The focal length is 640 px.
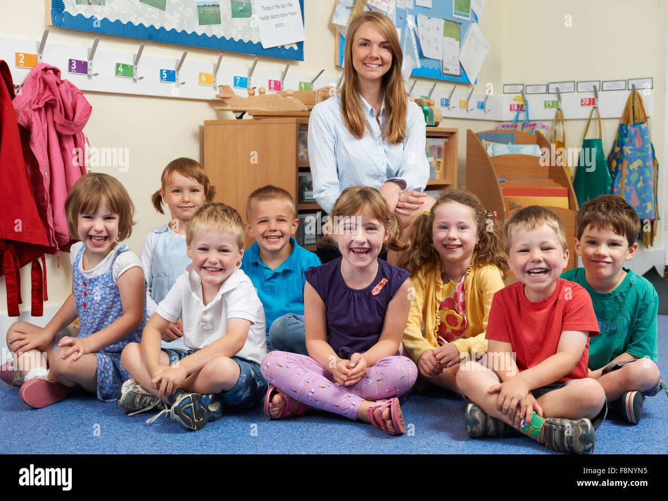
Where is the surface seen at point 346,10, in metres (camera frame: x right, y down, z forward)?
(0.06, -1.14, 3.05)

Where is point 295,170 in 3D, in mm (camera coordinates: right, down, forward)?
(-140, -289, 2328)

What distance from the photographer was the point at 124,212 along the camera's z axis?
175 centimetres

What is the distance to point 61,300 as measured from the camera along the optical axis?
222 cm

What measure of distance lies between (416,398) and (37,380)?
3.26 feet

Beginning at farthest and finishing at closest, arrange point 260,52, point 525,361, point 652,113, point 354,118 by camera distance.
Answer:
point 652,113 → point 260,52 → point 354,118 → point 525,361

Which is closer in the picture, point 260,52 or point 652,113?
point 260,52

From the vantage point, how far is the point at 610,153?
3.70 meters

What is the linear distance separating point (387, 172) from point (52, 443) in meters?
1.41

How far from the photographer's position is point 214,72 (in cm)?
258

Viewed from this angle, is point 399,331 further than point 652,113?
No

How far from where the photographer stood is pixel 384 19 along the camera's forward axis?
2.19 meters

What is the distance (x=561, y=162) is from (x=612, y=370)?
2.36m

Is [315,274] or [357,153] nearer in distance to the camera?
[315,274]

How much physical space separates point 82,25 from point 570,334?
1.81 meters

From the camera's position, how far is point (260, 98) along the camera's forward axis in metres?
2.44

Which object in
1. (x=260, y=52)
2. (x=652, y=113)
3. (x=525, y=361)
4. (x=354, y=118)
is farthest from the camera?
(x=652, y=113)

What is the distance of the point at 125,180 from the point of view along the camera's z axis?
236 centimetres

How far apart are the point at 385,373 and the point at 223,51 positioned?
1622 millimetres

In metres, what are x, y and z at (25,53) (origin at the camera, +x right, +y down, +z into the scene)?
(-0.97, -0.62, 2.02)

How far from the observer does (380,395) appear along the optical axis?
158 centimetres

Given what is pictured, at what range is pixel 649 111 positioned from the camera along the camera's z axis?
11.8ft

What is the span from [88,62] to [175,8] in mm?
421
